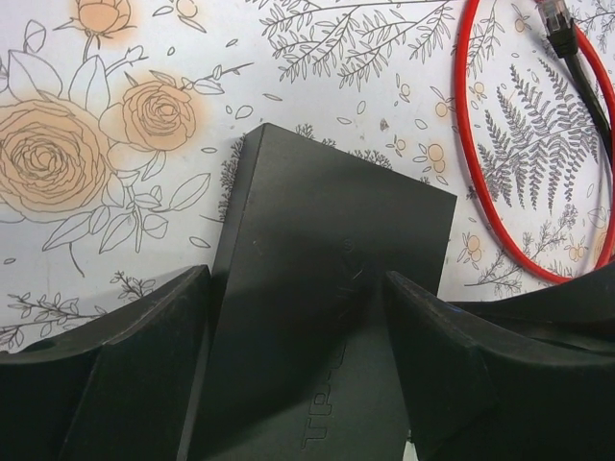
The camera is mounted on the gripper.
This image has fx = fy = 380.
Prompt: Is pixel (41, 316) or is pixel (71, 387) the farther one from the camera?
Response: Pixel (41, 316).

Prompt: How much extra distance from the camera does pixel (540, 88) have compared with pixel (290, 403)?
Response: ~0.102 meters.

Prompt: What's the range from the camera to pixel (72, 218)?
Response: ~0.131 meters.

